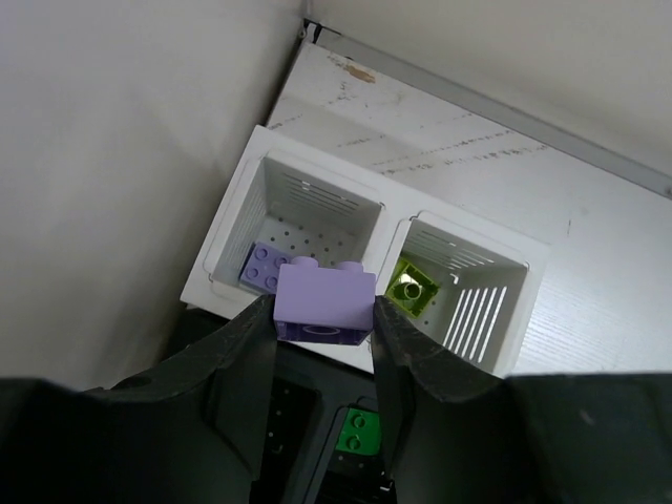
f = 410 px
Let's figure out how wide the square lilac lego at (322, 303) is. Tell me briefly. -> Something like 31 mm.
